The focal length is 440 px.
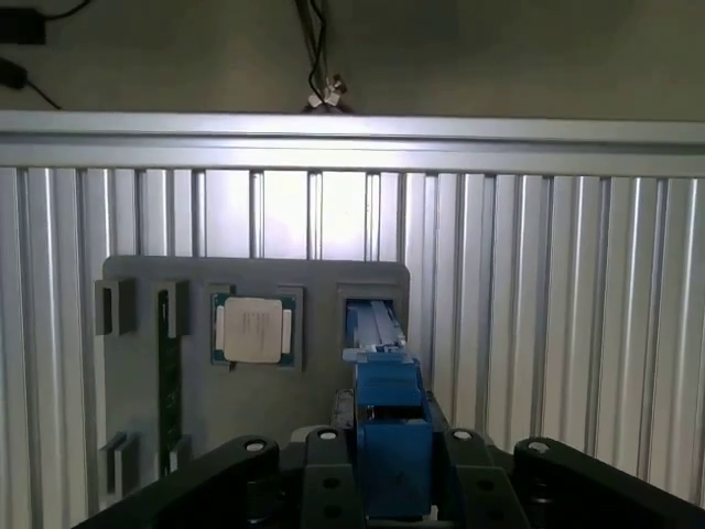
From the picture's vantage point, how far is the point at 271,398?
0.30 meters

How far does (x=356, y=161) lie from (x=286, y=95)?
0.89m

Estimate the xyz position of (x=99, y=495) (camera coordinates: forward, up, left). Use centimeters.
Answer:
(30.3, -16.0, 17.9)

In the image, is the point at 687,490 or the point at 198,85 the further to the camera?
the point at 198,85

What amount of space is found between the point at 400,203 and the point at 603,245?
0.474 feet

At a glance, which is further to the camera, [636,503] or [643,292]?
[643,292]

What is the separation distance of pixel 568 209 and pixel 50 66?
4.169 feet

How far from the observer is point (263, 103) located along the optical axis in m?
1.09

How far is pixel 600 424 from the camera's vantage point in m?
0.31

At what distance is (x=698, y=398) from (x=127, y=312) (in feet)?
1.31

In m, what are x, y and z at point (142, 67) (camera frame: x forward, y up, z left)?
(1.079, 0.507, 0.526)

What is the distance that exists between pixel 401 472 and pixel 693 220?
0.30 meters

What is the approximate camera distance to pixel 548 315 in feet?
0.99

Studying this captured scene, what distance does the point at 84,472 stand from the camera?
0.30 m

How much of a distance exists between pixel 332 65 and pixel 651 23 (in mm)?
822

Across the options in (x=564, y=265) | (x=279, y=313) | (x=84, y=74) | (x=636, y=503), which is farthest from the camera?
(x=84, y=74)

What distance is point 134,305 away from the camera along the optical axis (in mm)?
287

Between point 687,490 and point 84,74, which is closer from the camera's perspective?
point 687,490

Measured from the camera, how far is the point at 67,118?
0.933 feet

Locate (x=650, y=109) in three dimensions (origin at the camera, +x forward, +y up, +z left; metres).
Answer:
(1.099, 0.410, -0.766)

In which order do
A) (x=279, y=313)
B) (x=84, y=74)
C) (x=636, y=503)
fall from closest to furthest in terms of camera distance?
1. (x=636, y=503)
2. (x=279, y=313)
3. (x=84, y=74)

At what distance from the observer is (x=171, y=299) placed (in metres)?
0.27

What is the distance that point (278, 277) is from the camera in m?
0.29
